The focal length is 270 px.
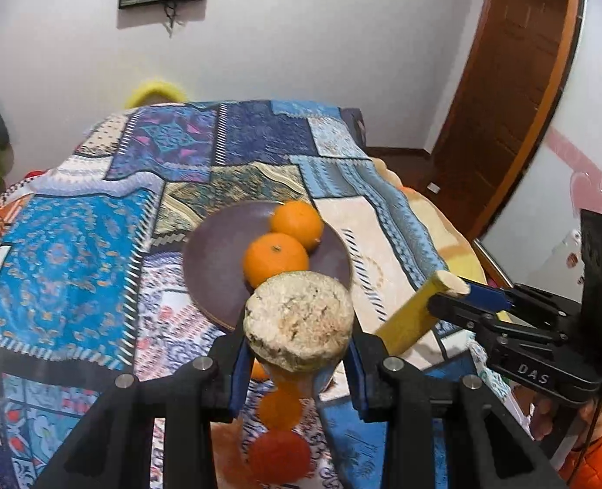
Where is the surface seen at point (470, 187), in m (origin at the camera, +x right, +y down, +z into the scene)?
(1.345, -0.452, 1.788)

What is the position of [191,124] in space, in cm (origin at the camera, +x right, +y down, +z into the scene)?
(-23.9, -26.3, 51.1)

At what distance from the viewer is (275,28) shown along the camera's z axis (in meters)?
1.005

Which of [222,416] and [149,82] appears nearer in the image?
[222,416]

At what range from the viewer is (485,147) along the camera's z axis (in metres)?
1.590

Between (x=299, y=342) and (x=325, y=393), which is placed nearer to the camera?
(x=299, y=342)

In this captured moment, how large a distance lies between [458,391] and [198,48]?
4.606ft

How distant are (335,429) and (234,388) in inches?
6.98

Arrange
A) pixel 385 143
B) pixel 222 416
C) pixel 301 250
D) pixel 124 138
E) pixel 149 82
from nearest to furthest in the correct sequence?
pixel 222 416
pixel 301 250
pixel 124 138
pixel 149 82
pixel 385 143

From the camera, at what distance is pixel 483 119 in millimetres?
1525

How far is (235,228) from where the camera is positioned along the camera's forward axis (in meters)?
0.332

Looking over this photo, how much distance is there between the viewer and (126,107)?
3.195ft

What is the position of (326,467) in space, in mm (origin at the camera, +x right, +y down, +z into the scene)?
(21, 184, 164)

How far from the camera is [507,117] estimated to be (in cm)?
133.0

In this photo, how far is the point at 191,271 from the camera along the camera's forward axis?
0.885ft

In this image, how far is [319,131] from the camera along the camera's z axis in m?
0.580

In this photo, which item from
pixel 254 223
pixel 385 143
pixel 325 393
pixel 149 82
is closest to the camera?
pixel 325 393

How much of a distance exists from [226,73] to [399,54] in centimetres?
111.7

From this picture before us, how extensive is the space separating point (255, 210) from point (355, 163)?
29.2 centimetres

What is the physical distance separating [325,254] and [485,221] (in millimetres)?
1262

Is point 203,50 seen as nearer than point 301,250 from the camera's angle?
No

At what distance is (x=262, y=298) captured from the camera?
0.090 meters

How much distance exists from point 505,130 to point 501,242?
3.120ft
